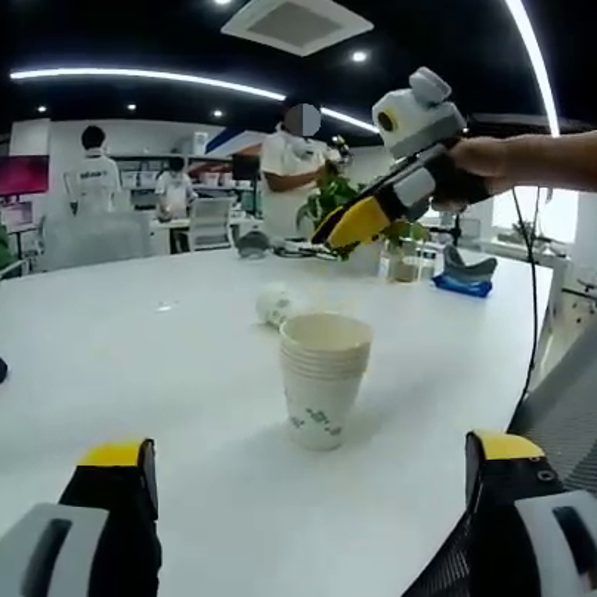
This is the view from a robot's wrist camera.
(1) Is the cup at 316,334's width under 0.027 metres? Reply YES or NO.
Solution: NO
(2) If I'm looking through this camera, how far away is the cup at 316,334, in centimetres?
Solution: About 27.6 centimetres
